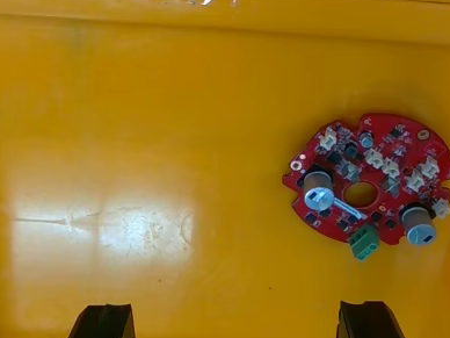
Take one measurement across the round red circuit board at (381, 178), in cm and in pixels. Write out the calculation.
Real span ≈ 8.5 cm
Opposite edges: (287, 174), (442, 182)
Span in pixels = √((442 − 287)² + (182 − 174)²) = 155 px
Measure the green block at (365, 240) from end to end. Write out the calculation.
Real span ≈ 1.8 cm
Opposite edges: (353, 251), (376, 231)
Span in pixels = √((376 − 353)² + (251 − 231)²) = 30 px
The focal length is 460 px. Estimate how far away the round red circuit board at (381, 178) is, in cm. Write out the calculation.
Distance from the camera = focal length × real span ÷ span in pixels = 460 × 8.5 ÷ 155 = 25.2 cm
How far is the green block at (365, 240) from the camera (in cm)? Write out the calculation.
Distance from the camera = focal length × real span ÷ span in pixels = 460 × 1.8 ÷ 30 = 27.6 cm
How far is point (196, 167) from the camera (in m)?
0.257
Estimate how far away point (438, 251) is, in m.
0.283
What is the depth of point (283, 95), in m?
0.243
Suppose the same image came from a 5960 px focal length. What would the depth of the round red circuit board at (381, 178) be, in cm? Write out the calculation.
Distance from the camera = focal length × real span ÷ span in pixels = 5960 × 8.5 ÷ 155 = 326.8 cm
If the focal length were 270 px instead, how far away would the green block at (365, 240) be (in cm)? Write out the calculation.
Distance from the camera = focal length × real span ÷ span in pixels = 270 × 1.8 ÷ 30 = 16.2 cm
